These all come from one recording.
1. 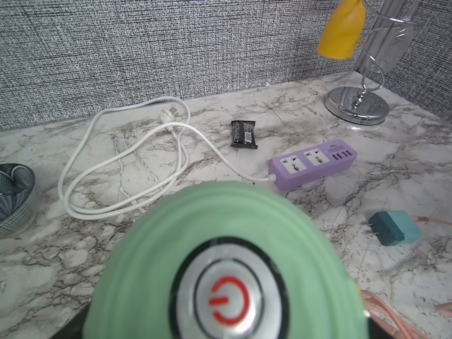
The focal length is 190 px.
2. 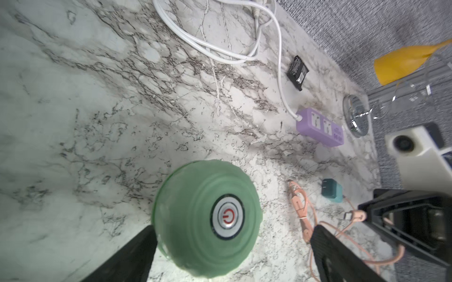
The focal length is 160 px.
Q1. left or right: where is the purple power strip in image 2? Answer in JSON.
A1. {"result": "right"}

